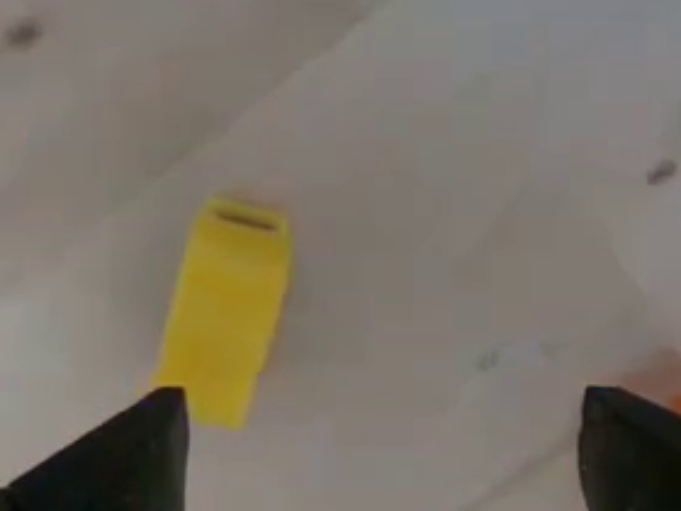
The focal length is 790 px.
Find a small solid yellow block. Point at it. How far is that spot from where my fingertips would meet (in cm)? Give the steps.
Where the fingertips would meet: pixel (376, 411), depth ~ 11.0 cm
Small solid yellow block: pixel (224, 305), depth ~ 12.2 cm
Forward = object depth - fingertip depth = 12.2 - 11.0 = 1.2 cm
Right of the fingertips ~ -2.2 cm
Down from the fingertips ~ -1.4 cm
Total distance = sqrt(forward**2 + right**2 + down**2) = sqrt(1.2**2 + (-2.2)**2 + (-1.4)**2) = 2.9 cm
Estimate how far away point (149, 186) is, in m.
0.139
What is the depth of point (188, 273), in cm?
12.1
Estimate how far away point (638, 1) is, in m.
0.135
